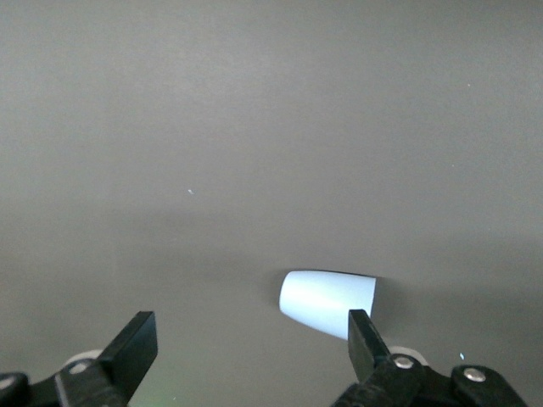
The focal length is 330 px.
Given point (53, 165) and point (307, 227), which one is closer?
point (307, 227)

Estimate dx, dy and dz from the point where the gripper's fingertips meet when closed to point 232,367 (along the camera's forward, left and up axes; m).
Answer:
(0.336, 0.053, -0.183)

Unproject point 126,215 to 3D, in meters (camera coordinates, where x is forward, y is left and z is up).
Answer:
(0.501, 0.225, -0.013)

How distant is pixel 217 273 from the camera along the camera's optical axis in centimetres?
47.8

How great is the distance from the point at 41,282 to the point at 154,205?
28.2 centimetres

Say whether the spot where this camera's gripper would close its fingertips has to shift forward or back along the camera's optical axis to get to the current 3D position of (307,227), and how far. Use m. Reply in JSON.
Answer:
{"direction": "forward", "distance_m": 0.267}

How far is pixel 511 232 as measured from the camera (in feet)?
1.211

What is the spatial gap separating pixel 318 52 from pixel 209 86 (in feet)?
0.479

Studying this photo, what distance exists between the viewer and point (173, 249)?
0.491m

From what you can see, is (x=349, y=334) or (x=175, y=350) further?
(x=175, y=350)

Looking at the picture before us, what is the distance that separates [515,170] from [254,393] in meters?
0.461

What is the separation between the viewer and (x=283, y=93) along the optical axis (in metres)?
0.409

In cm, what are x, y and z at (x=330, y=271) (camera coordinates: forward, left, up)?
(43.3, -7.4, -8.5)

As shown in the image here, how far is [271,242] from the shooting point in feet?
1.470

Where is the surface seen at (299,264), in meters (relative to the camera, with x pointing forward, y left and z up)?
(0.443, -0.035, -0.077)

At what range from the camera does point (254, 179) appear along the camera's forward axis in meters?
0.438

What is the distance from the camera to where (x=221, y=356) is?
19.77 inches

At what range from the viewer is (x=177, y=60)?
43.7 centimetres

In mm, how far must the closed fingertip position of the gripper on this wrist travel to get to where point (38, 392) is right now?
89

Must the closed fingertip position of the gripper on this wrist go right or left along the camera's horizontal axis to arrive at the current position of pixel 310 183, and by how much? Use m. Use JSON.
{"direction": "right", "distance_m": 0.056}

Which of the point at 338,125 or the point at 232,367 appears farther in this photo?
the point at 232,367

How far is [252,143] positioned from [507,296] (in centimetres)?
35.9

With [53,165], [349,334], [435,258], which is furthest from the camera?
[53,165]

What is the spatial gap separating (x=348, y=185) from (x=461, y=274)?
0.171 metres

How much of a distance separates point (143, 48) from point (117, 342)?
437 mm

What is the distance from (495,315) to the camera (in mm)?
388

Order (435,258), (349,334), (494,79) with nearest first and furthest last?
(349,334) → (494,79) → (435,258)
